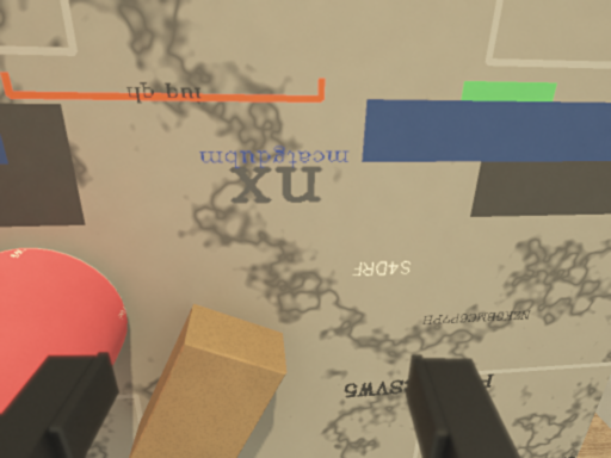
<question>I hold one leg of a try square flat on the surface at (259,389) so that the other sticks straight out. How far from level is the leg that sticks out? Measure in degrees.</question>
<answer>90</answer>
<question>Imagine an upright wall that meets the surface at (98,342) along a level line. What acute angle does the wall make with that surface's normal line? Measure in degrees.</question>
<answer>90</answer>
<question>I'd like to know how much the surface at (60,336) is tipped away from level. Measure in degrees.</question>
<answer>90</answer>
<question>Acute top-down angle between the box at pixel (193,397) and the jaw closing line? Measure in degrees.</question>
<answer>64</answer>
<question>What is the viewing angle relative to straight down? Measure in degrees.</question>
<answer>24</answer>
